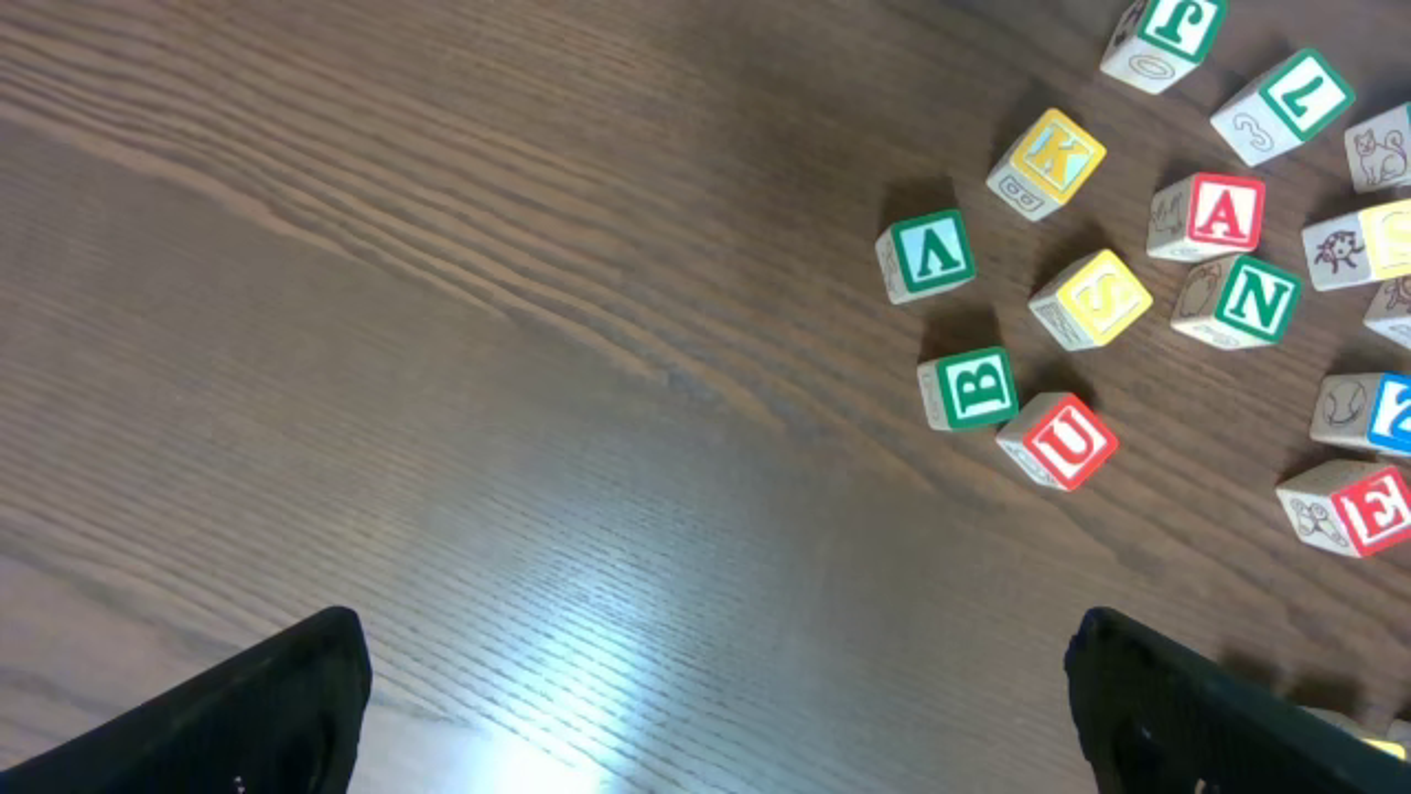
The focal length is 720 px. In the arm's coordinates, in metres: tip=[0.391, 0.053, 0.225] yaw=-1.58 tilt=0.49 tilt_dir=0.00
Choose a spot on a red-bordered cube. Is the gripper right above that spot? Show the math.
Red-bordered cube: pixel (1054, 440)
Going straight down, the gripper lands at: (710, 491)
Error right in the picture ≈ 0.143 m
Error up in the picture ≈ 0.025 m
Picture right, in the arm's axes = (cos(yaw), sin(yaw)) = (cos(-1.58), sin(-1.58)) = (-0.009, -1.000)
Picture up, in the arm's axes = (-sin(yaw), cos(yaw)) = (1.000, -0.009)
Move = error right · picture right + error up · picture up = 0.143 · (-0.009, -1.000) + 0.025 · (1.000, -0.009) = (0.024, -0.143) m
New position = tip + move = (0.391, 0.053) + (0.024, -0.143) = (0.415, -0.090) m
Distance to move = √(0.024² + (-0.143)²) = 0.145 m
Lined up (within 0.02 m)? 0.145 ≥ 0.02, so no
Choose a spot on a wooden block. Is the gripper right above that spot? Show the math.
Wooden block: pixel (1301, 95)
Going straight down, the gripper lands at: (710, 491)
Error right in the picture ≈ 0.244 m
Error up in the picture ≈ 0.168 m
Picture right, in the arm's axes = (cos(yaw), sin(yaw)) = (cos(-1.58), sin(-1.58)) = (-0.009, -1.000)
Picture up, in the arm's axes = (-sin(yaw), cos(yaw)) = (1.000, -0.009)
Move = error right · picture right + error up · picture up = 0.244 · (-0.009, -1.000) + 0.168 · (1.000, -0.009) = (0.166, -0.246) m
New position = tip + move = (0.391, 0.053) + (0.166, -0.246) = (0.557, -0.193) m
Distance to move = √(0.166² + (-0.246)²) = 0.297 m
Lined up (within 0.02 m)? 0.297 ≥ 0.02, so no
